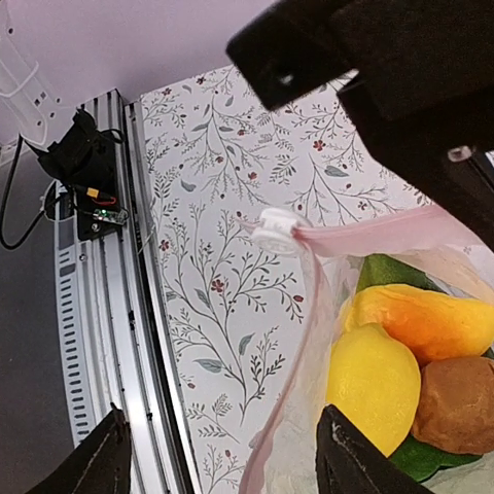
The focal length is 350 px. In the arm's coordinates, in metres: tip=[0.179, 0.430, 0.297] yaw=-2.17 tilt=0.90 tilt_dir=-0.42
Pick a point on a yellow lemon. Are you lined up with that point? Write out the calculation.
Yellow lemon: at (375, 381)
Spot straight below the gripper: (281, 403)
Error right in the image ≈ 0.062 m
Error up in the image ≈ 0.010 m
Image right, in the arm's axes = (cos(yaw), sin(yaw)) = (cos(-2.17), sin(-2.17)) = (-0.564, -0.826)
Image up, in the arm's axes = (-sin(yaw), cos(yaw)) = (0.826, -0.564)
Move = error right · image right + error up · image up = 0.062 · (-0.564, -0.826) + 0.010 · (0.826, -0.564) = (-0.027, -0.057) m
New position = tip + move = (0.179, 0.430) + (-0.027, -0.057) = (0.152, 0.373) m
Distance to move = √((-0.027)² + (-0.057)²) = 0.063 m
Lined up (within 0.02 m)? 0.063 ≥ 0.02, so no
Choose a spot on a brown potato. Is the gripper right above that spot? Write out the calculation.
Brown potato: at (473, 403)
Spot straight below the gripper: (281, 403)
Error right in the image ≈ 0.121 m
Error up in the image ≈ -0.013 m
Image right, in the arm's axes = (cos(yaw), sin(yaw)) = (cos(-2.17), sin(-2.17)) = (-0.564, -0.826)
Image up, in the arm's axes = (-sin(yaw), cos(yaw)) = (0.826, -0.564)
Move = error right · image right + error up · image up = 0.121 · (-0.564, -0.826) + (-0.013) · (0.826, -0.564) = (-0.079, -0.093) m
New position = tip + move = (0.179, 0.430) + (-0.079, -0.093) = (0.100, 0.337) m
Distance to move = √((-0.079)² + (-0.093)²) = 0.122 m
Lined up (within 0.02 m)? 0.122 ≥ 0.02, so no
